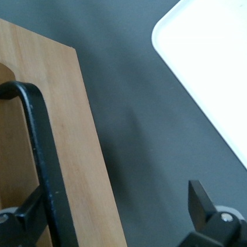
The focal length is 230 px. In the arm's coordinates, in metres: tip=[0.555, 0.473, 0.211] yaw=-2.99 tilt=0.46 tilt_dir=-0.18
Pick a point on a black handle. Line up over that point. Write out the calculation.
Black handle: at (40, 141)
Spot straight below the gripper: (188, 141)
Gap right in the image ≈ -0.027 m
Gap up in the image ≈ 0.033 m
Image right, in the arm's axes = (cos(yaw), sin(yaw)) = (cos(-2.99), sin(-2.99)) = (-0.989, -0.151)
Image up, in the arm's axes = (-sin(yaw), cos(yaw)) = (0.151, -0.989)
Move = gap right · image right + gap up · image up = -0.027 · (-0.989, -0.151) + 0.033 · (0.151, -0.989) = (0.032, -0.029) m
Target = tip + move = (0.555, 0.473) + (0.032, -0.029) = (0.587, 0.444) m
Length of the move = √(0.032² + (-0.029)²) = 0.043 m
Lined up already (within 0.02 m)? 0.043 ≥ 0.02, so no
